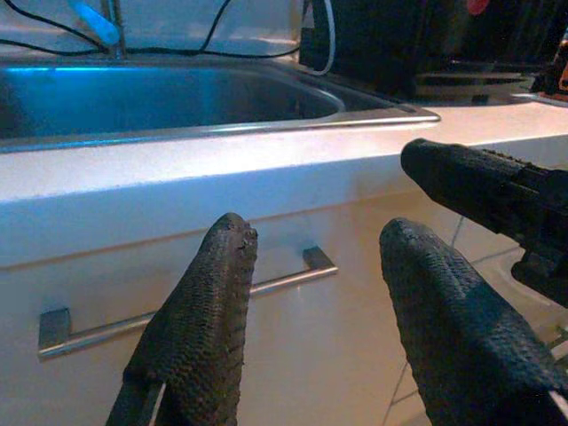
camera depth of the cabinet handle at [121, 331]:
8in.
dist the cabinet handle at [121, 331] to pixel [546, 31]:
25in.
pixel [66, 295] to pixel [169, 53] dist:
21in.
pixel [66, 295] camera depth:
8in.
